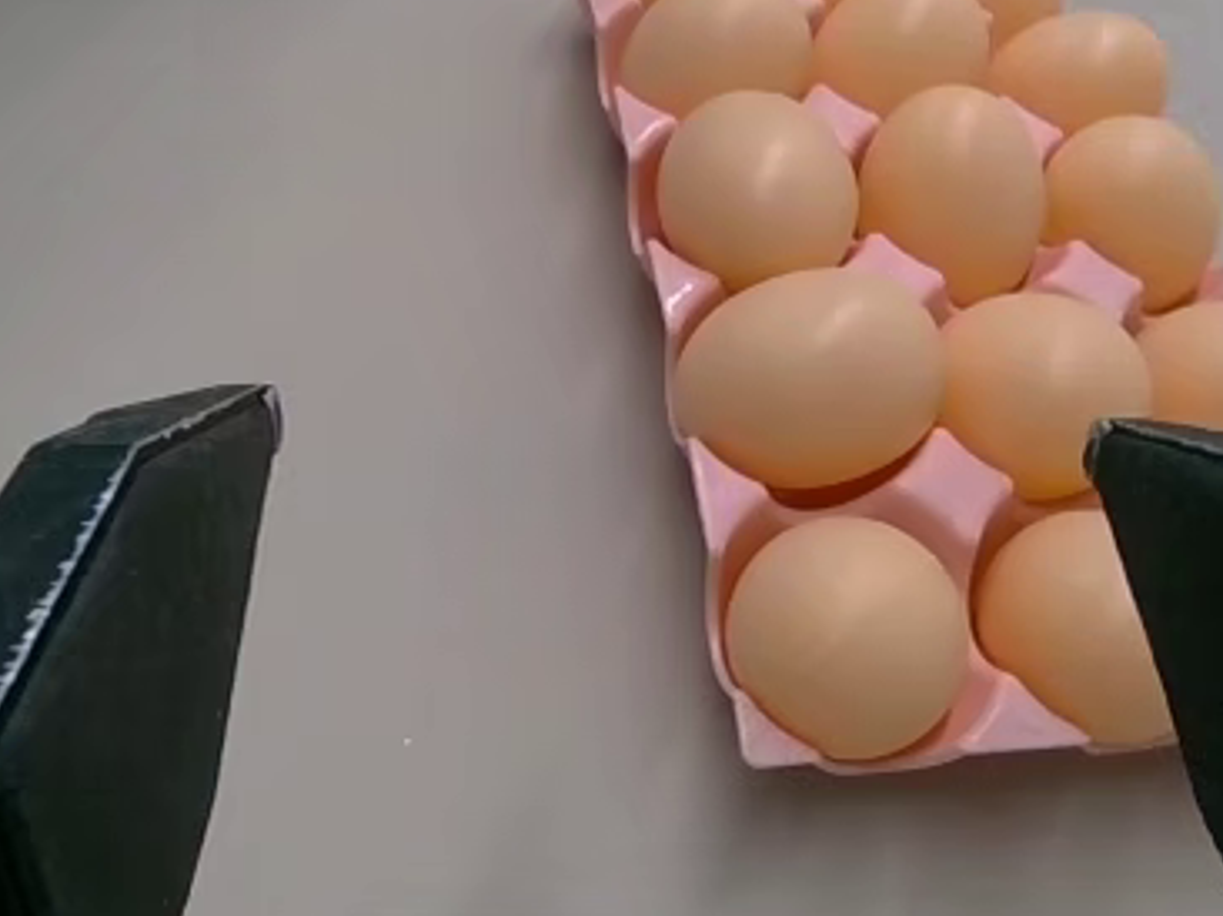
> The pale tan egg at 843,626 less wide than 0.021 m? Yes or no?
no
